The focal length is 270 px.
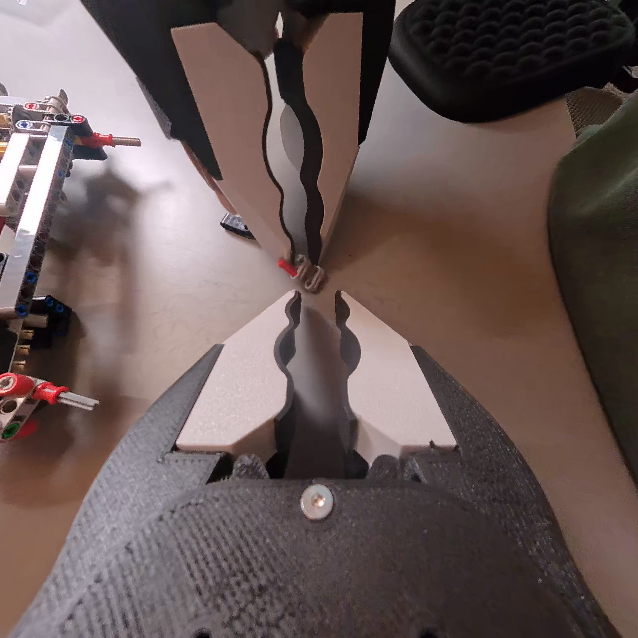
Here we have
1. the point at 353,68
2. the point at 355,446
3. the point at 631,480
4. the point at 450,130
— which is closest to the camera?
the point at 355,446

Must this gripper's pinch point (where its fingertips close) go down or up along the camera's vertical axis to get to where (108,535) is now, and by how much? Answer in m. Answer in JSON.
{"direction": "down", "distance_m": 0.054}

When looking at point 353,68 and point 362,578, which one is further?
point 353,68

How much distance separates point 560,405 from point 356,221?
15.5cm

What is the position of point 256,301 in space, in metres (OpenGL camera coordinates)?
(-0.037, 0.011, -0.161)

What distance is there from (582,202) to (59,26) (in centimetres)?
43.6

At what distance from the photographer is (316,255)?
0.505 feet

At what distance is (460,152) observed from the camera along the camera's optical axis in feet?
0.629

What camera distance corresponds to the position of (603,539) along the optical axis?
123mm

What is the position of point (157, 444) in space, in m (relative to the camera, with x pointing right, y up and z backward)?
(-0.038, -0.030, -0.064)

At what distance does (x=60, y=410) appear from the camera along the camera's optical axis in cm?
14.3

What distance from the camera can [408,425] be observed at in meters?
0.068

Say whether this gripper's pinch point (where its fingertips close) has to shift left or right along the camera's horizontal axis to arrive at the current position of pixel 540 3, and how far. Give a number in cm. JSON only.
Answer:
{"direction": "right", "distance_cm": 17.3}

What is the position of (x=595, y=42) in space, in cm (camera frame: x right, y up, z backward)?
(20.2, 20.2, -19.6)

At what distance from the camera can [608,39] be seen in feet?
0.646

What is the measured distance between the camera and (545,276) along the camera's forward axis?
163mm

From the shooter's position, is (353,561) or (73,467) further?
(73,467)

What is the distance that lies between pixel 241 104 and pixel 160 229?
115 mm

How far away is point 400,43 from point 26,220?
0.274m

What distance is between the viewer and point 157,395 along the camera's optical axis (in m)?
0.145

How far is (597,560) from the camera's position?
121 millimetres

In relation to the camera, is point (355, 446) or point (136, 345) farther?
point (136, 345)

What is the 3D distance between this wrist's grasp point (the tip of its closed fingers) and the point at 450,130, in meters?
0.165

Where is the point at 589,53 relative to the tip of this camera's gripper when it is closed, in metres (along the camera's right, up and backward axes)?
(0.193, 0.174, -0.038)

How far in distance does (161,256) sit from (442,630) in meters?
0.195

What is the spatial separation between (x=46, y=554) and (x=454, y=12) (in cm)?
42.0

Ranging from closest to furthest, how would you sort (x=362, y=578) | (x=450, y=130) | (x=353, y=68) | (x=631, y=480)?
(x=362, y=578), (x=353, y=68), (x=631, y=480), (x=450, y=130)
